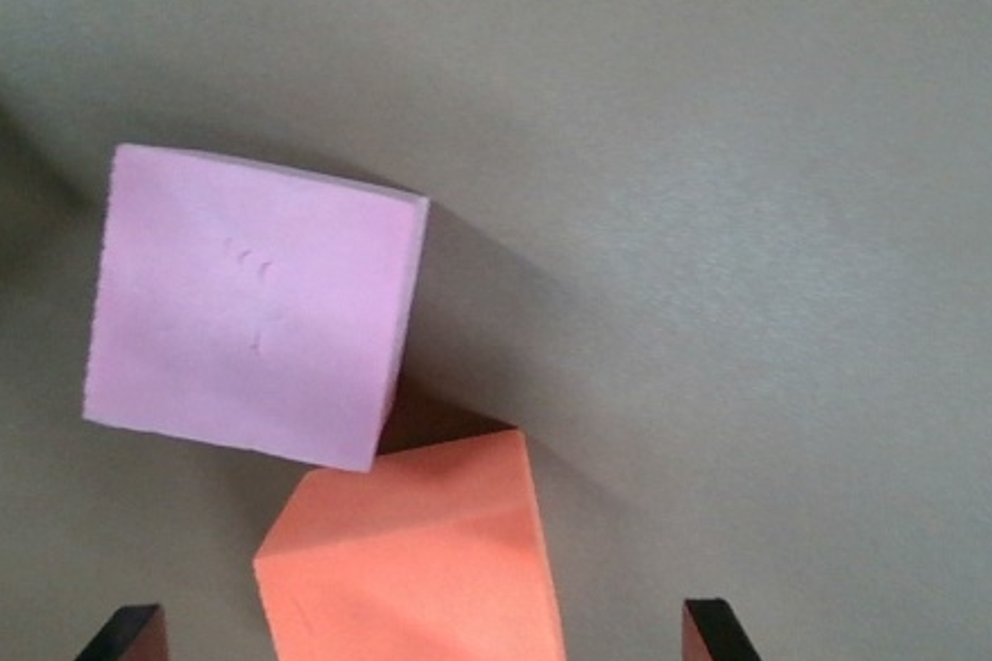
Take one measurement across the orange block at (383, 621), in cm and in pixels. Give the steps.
Physical size ~ 6.2 cm
Endpoints: (277, 642), (553, 588)
Apparent size = sqrt((553 - 277)**2 + (642 - 588)**2) = 281 px
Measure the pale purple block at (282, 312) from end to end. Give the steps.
Physical size ~ 6.4 cm
Endpoints: (101, 278), (403, 335)
Apparent size = sqrt((403 - 101)**2 + (335 - 278)**2) = 307 px
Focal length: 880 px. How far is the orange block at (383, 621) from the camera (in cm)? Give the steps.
Distance = focal length * physical size / apparent size = 880 * 6.2 / 281 = 19.4 cm
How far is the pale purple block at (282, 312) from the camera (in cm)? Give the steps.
Distance = focal length * physical size / apparent size = 880 * 6.4 / 307 = 18.3 cm
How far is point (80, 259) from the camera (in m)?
0.240
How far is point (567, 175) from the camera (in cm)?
23.8
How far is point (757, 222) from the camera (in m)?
0.240
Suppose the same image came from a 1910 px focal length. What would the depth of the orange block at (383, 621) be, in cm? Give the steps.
Distance = focal length * physical size / apparent size = 1910 * 6.2 / 281 = 42.1 cm
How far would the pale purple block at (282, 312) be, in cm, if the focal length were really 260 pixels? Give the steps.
Distance = focal length * physical size / apparent size = 260 * 6.4 / 307 = 5.4 cm
